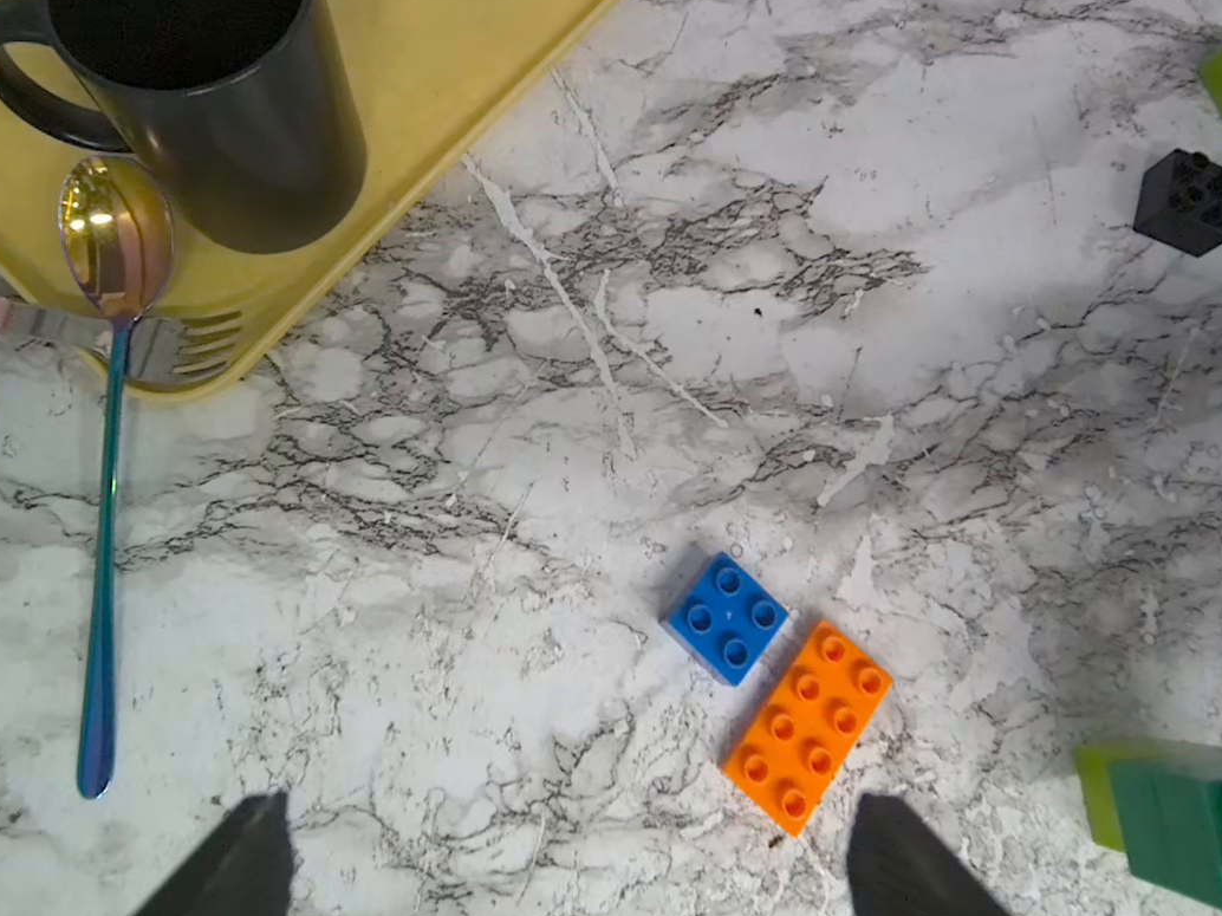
(1) I need the width of the orange oblong brick at (810, 727).
Solution: 1.3 inches
(2) How long is the orange oblong brick at (810, 727), as best you can tell?
Solution: 2.4 inches
(3) The table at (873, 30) and the blue square brick at (727, 618): which is further from the camera?
Solution: the table
(4) How far into the scene is the black square brick at (1190, 202), counting from the camera?
Solution: 13.0 inches
